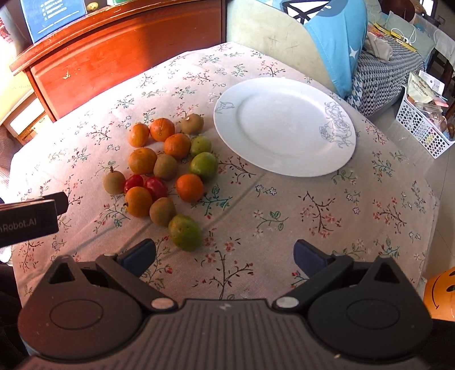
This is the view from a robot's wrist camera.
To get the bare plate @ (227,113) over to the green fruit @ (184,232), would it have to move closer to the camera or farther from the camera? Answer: Closer.
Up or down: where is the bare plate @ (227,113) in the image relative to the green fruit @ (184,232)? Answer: Up.
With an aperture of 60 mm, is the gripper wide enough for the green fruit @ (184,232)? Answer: Yes.
